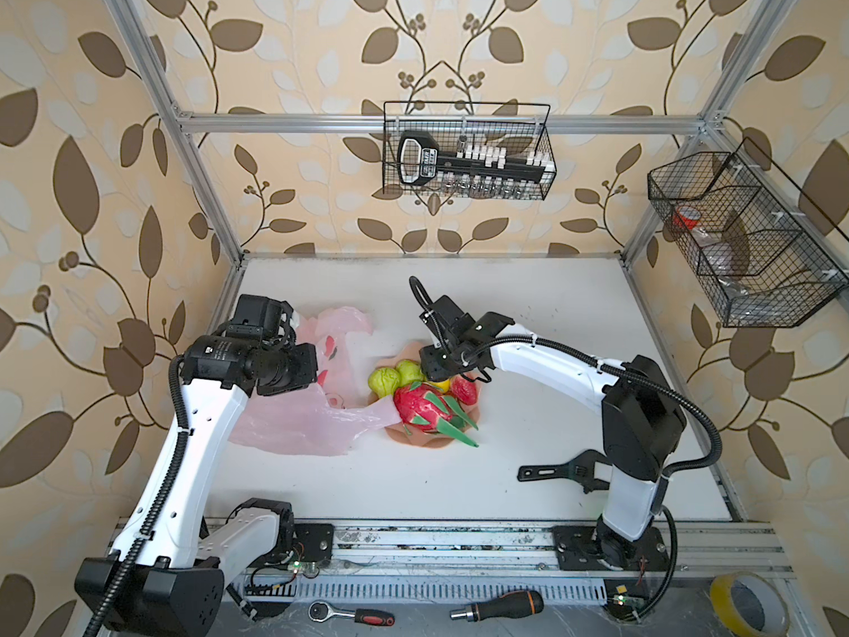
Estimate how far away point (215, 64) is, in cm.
85.9
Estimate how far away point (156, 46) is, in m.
0.833
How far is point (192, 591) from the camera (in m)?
0.389
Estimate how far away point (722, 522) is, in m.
0.786
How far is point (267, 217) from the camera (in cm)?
116.7
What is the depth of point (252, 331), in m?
0.549
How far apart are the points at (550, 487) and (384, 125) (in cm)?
83.6
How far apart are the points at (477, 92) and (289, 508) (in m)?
0.894
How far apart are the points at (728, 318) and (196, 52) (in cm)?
110.6
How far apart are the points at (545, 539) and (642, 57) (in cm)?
96.1
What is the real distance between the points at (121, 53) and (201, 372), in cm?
71.1
